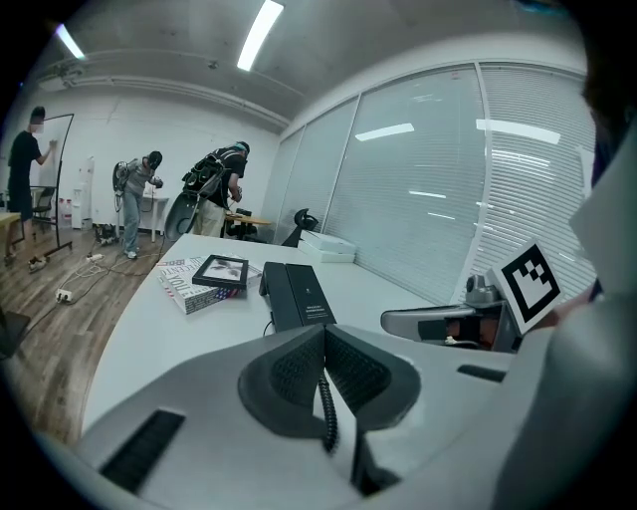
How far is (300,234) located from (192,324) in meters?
1.179

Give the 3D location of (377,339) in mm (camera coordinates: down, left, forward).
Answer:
(50, -33, 78)

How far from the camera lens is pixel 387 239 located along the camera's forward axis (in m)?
0.879

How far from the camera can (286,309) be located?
0.840ft

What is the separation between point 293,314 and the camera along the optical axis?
254mm

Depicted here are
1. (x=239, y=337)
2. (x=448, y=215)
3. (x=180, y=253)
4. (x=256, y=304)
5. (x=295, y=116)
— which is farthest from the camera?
(x=295, y=116)

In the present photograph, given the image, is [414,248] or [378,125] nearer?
[414,248]

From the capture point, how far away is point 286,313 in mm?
250

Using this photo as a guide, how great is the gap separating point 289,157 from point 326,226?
1709 mm

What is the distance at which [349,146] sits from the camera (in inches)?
46.27

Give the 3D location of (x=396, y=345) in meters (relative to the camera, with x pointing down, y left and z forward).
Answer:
(0.049, -0.041, 0.068)

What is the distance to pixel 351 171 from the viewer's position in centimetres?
114.1

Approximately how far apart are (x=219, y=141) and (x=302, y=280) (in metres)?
3.530

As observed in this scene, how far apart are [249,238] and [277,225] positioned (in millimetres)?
635

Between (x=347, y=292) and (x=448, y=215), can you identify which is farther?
(x=448, y=215)

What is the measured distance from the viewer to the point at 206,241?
0.609 meters

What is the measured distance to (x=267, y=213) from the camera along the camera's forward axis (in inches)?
105.80
